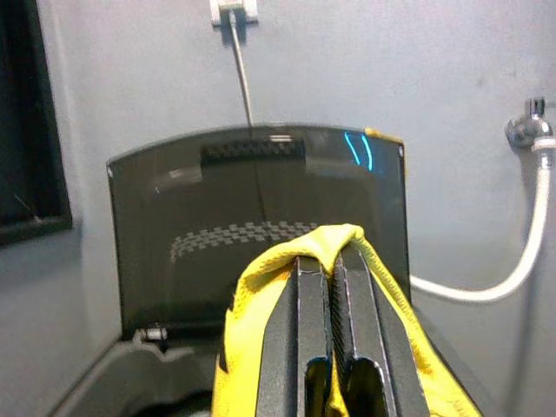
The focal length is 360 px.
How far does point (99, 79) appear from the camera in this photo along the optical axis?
0.667 metres

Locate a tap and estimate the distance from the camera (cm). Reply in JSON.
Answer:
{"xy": [531, 131], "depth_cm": 60.9}

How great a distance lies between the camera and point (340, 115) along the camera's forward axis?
643mm

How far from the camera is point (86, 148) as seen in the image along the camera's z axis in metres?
0.677

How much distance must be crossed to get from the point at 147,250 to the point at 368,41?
20.49 inches

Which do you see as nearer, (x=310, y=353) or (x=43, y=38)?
(x=310, y=353)

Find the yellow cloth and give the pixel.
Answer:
(287, 261)

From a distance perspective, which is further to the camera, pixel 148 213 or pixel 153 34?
pixel 153 34

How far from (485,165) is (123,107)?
0.670m

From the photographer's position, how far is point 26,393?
0.529 meters

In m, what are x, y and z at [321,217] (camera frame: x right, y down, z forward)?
(0.055, 0.015, 0.488)

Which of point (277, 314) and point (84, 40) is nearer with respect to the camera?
point (277, 314)

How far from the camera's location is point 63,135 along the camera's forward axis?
66.8 centimetres

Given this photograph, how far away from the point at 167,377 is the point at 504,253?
593mm

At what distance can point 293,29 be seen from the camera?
63.8 centimetres

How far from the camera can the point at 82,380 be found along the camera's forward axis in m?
0.431

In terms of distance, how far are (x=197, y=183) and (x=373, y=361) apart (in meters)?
0.458

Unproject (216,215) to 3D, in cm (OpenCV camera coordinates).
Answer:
(-9.1, 1.1, 50.4)

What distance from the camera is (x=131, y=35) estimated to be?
2.156ft
